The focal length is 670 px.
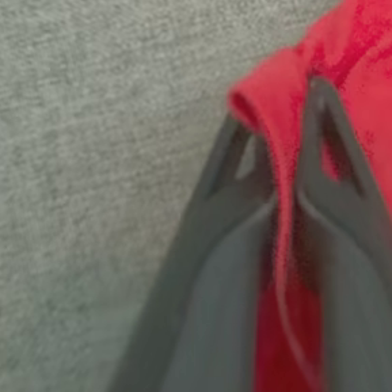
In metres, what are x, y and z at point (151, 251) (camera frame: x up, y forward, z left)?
(-0.008, 0.112, 0.007)

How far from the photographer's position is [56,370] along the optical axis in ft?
0.37

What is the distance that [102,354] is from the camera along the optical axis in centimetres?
11.2

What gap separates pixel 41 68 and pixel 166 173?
0.092 feet

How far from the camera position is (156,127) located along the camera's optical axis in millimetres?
113

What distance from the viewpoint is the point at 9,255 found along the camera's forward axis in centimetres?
11.2

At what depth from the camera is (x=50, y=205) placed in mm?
113

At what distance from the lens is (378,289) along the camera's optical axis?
0.234ft

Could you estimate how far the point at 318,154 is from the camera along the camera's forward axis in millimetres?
88

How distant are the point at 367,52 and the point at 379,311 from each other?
0.06m

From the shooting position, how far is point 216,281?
73mm

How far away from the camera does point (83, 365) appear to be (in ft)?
0.37

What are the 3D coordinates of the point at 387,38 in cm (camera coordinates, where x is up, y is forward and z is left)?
(2.8, 11.4, -3.5)

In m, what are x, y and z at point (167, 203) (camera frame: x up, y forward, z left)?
(-0.001, 0.112, 0.004)
